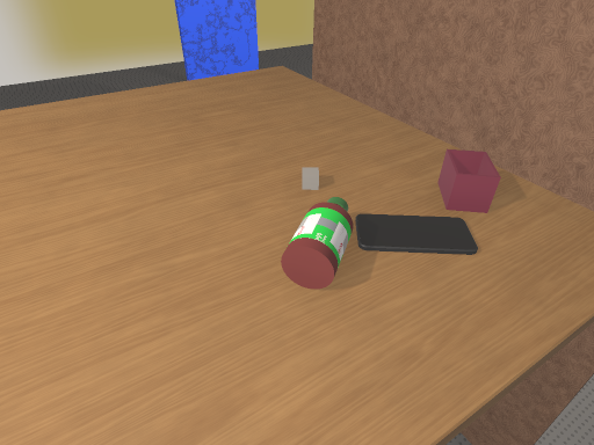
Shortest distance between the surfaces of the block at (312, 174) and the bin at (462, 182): 18.9 cm
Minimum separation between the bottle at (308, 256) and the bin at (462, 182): 15.6 cm
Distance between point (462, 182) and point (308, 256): 26.7 cm
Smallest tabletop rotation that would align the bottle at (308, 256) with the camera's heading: 19 degrees
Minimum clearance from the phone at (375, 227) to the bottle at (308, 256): 1.6 cm
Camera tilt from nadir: 53 degrees
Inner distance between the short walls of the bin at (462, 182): 7.1 cm
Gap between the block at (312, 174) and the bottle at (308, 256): 8.5 cm
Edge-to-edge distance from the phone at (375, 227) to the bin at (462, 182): 2.7 cm
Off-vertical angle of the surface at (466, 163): 0 degrees
